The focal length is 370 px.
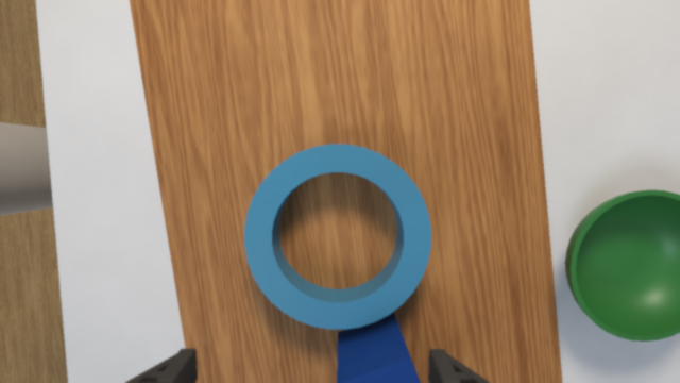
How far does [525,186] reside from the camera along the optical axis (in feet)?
0.777

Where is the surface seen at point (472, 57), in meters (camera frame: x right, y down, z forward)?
(0.082, -0.082, 0.231)

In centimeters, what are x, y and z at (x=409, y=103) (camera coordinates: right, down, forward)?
(4.3, -5.5, 23.3)

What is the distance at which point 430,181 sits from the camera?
0.777ft

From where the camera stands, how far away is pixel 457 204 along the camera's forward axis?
0.238 m

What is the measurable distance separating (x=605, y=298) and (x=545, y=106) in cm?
12.6

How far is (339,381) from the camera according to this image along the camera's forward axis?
188 mm

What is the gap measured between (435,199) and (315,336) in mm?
118

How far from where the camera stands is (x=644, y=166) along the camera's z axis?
23.8cm

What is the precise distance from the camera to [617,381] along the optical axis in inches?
9.78

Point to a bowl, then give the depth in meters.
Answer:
(629, 265), 0.236 meters

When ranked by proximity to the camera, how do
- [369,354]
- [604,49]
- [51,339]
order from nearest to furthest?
[369,354] < [604,49] < [51,339]

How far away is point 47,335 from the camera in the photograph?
1.106m

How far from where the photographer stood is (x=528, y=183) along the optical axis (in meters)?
0.237

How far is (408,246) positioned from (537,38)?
0.152m

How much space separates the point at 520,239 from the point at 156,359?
0.250m

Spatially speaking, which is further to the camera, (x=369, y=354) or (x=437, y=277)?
(x=437, y=277)

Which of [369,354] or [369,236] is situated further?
[369,236]
